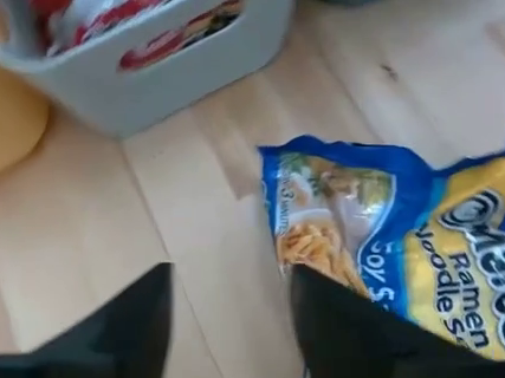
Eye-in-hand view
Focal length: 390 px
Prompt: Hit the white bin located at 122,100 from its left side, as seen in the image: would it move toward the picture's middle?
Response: yes

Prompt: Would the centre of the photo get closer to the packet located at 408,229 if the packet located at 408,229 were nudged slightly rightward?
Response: no

